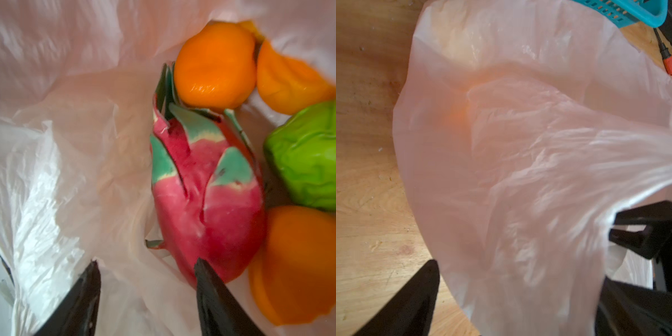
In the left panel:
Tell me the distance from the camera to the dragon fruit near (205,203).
11.4 cm
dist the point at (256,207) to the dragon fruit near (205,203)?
2.8 cm
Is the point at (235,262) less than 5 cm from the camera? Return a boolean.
false
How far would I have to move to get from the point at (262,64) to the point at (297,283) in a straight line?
14.5 cm
